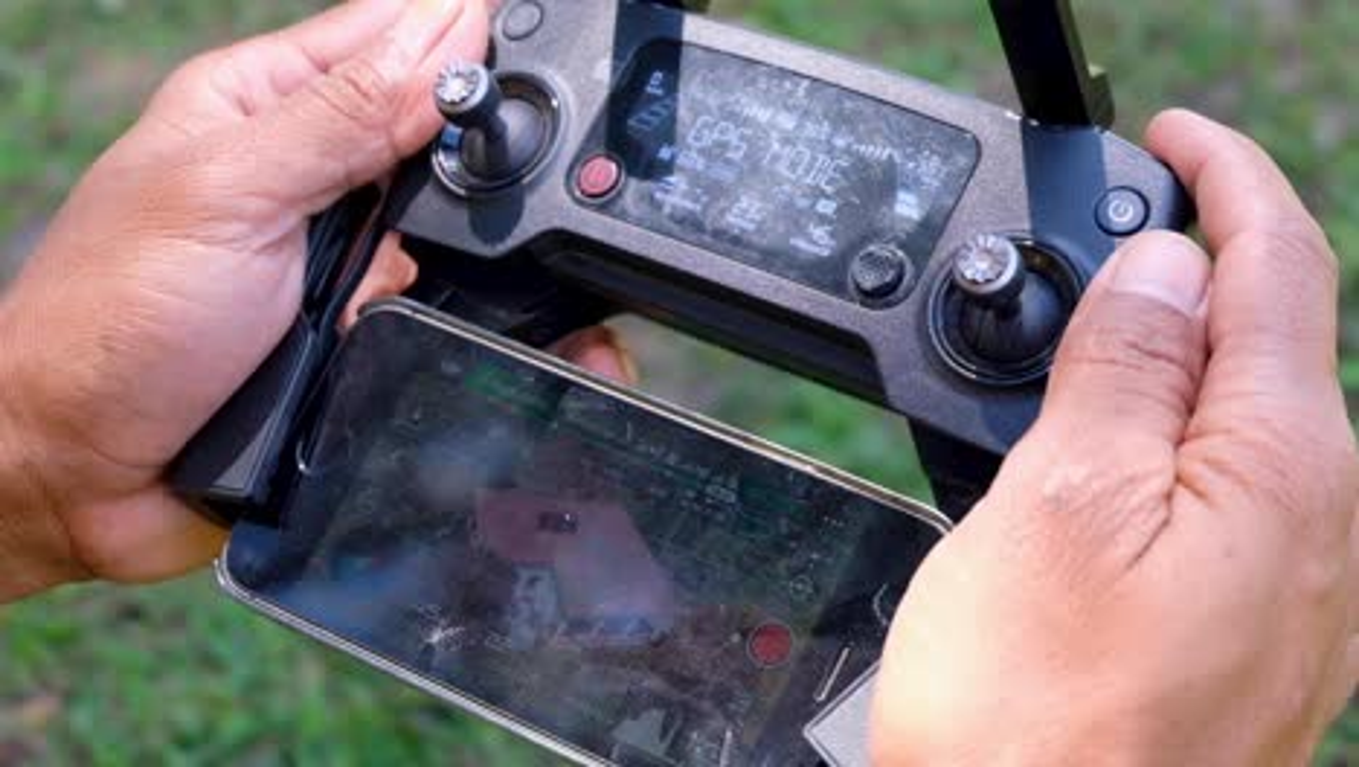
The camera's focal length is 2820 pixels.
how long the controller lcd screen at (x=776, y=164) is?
Estimated 63 mm.
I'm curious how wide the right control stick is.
23 mm, roughly.
